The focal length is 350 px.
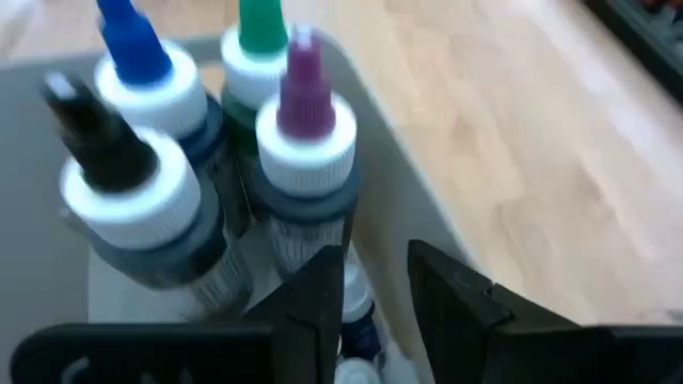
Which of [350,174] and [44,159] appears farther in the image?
[44,159]

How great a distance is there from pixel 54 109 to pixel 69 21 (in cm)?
28.2

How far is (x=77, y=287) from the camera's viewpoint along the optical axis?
0.16m

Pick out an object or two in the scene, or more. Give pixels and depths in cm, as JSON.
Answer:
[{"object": "black-tipped bottle", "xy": [117, 192], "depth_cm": 7.6}]

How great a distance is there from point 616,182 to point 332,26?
9.46 inches

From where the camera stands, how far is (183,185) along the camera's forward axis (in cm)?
8.2

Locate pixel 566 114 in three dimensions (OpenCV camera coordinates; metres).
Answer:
(0.165, -0.059, 0.253)

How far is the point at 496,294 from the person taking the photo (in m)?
0.07

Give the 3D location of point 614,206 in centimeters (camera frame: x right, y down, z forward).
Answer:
(16.7, 0.7, 21.0)

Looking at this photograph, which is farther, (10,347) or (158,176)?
(10,347)

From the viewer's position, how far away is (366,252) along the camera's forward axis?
166 millimetres

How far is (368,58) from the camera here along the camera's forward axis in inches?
10.63

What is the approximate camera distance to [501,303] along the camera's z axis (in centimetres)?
6.5

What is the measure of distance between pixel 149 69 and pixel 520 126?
0.23 m

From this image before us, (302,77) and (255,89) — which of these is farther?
(255,89)

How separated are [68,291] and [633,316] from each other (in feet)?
0.89

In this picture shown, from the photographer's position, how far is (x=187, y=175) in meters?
0.08

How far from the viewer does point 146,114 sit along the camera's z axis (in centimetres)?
9.1
